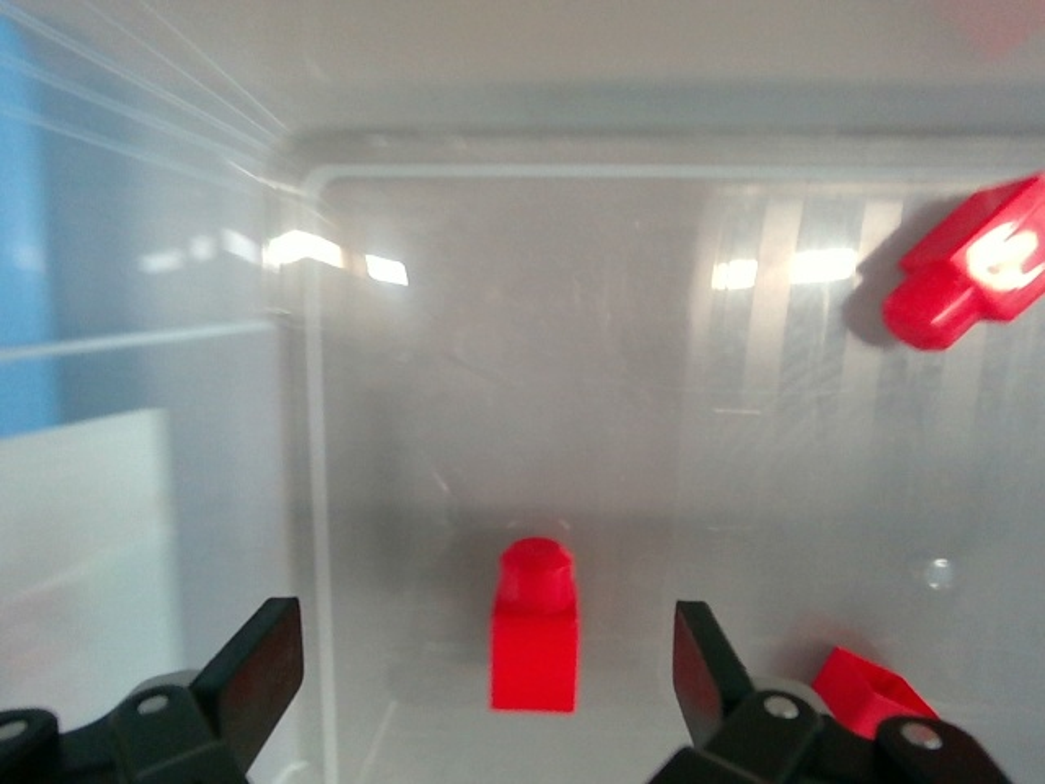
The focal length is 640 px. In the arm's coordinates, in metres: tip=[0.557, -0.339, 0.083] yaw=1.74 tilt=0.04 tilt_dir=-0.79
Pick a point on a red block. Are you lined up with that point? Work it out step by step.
Red block: at (534, 628)
Spot straight below the gripper: (510, 528)
Error right in the image ≈ 0.010 m
Error up in the image ≈ -0.023 m
Image right, in the arm's axes = (cos(yaw), sin(yaw)) = (cos(1.74), sin(1.74)) = (-0.168, 0.986)
Image up, in the arm's axes = (-sin(yaw), cos(yaw)) = (-0.986, -0.168)
Move = error right × image right + error up × image up = 0.010 × (-0.168, 0.986) + (-0.023) × (-0.986, -0.168) = (0.021, 0.014) m
Target = tip + move = (0.557, -0.339) + (0.021, 0.014) = (0.578, -0.325) m
Length of the move = √(0.021² + 0.014²) = 0.025 m
Lined up (within 0.02 m)? 0.025 ≥ 0.02, so no
